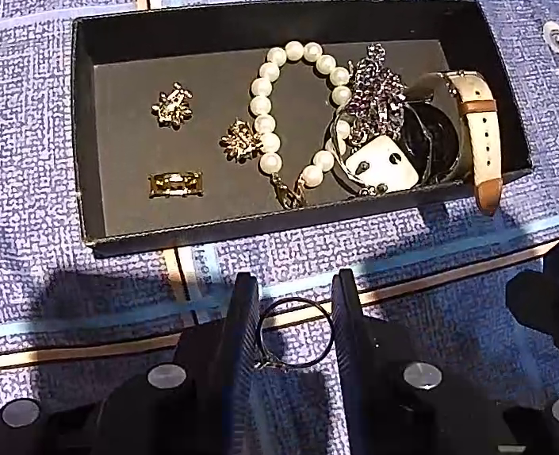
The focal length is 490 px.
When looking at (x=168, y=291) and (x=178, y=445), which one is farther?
(x=168, y=291)

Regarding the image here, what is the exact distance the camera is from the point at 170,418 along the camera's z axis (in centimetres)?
7.6

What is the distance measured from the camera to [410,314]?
8.74 inches

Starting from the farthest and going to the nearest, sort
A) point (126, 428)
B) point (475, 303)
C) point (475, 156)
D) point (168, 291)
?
point (475, 303) > point (168, 291) > point (475, 156) > point (126, 428)

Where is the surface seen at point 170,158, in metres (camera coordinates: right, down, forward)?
(-0.050, -0.031, 0.218)

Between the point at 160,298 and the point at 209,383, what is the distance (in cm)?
12.8

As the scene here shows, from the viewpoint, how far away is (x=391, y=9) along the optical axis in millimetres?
216

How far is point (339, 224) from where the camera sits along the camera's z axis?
8.98 inches

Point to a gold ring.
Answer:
[176,184]

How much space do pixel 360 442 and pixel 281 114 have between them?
17.8cm

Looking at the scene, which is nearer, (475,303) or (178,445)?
(178,445)

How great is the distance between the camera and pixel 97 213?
0.193 m

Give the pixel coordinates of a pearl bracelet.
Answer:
[267,117]

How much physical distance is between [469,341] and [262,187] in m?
0.126

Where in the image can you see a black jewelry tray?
[86, 148]

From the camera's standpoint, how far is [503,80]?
8.44 inches

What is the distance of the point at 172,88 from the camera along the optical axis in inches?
8.80

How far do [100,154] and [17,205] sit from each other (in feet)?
0.151

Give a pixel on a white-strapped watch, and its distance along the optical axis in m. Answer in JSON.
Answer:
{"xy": [481, 133], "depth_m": 0.186}

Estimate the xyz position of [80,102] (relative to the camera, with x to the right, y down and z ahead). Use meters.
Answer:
(-0.082, -0.049, 0.184)

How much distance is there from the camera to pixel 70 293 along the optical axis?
0.649ft

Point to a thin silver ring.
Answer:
(295, 333)
